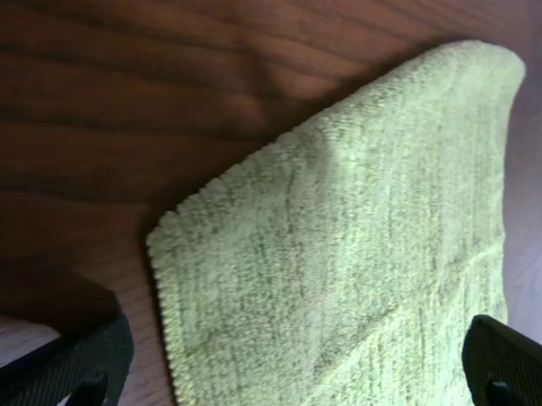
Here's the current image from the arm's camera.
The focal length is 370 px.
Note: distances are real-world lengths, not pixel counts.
Going straight from the spot at (x=234, y=68) to the spot at (x=375, y=294) covers 12.8 cm.
Along the camera's viewing axis, the spot at (x=23, y=18) is 8.0 cm out.
Of the two, the spot at (x=360, y=193) and the spot at (x=492, y=284), the one nearest the camera is the spot at (x=360, y=193).
The camera sees the spot at (x=375, y=294) at a depth of 18.2 cm.
Comparing the spot at (x=234, y=68) and the spot at (x=375, y=275), the more distant object is the spot at (x=375, y=275).
